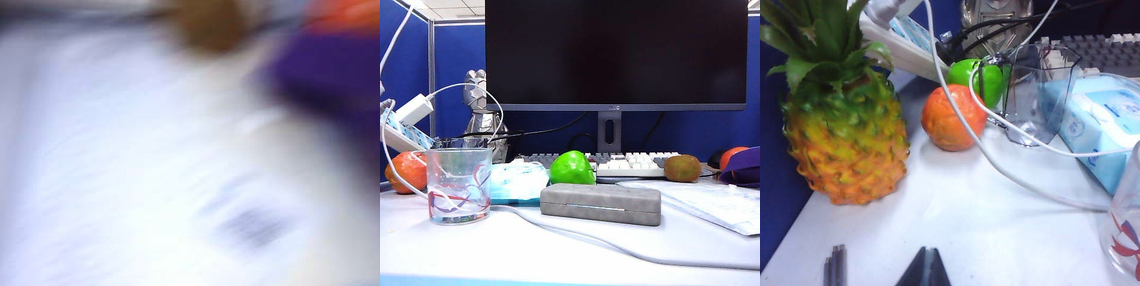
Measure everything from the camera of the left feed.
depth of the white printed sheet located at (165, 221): 25.3 centimeters
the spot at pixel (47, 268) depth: 23.8 centimeters
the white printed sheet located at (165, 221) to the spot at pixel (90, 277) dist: 4.5 centimeters
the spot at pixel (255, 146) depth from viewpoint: 29.3 centimeters
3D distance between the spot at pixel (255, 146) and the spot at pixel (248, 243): 7.1 centimeters
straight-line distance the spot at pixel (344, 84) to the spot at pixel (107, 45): 21.0 centimeters
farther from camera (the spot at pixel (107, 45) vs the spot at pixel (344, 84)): The spot at pixel (107, 45)
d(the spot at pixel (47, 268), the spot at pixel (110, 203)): 4.5 centimeters
